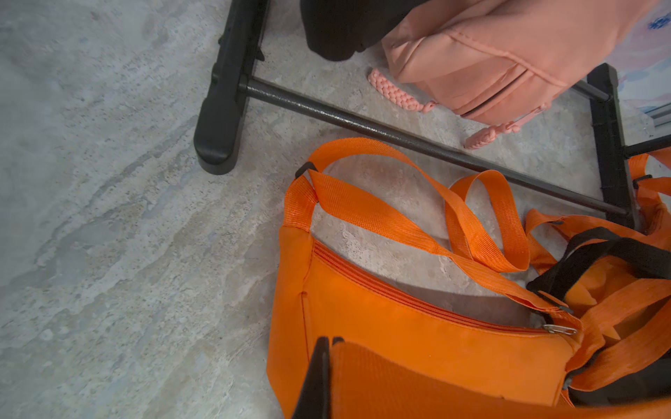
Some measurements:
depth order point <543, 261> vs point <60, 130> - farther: point <543, 261>
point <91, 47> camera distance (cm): 16.8
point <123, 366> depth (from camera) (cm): 14.8
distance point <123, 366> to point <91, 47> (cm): 20.8
